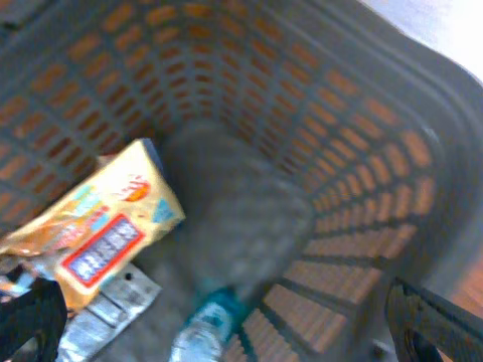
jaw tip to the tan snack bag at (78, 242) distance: 29.8 cm
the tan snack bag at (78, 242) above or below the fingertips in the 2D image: above
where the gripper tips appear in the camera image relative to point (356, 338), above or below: above
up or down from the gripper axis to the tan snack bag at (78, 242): down
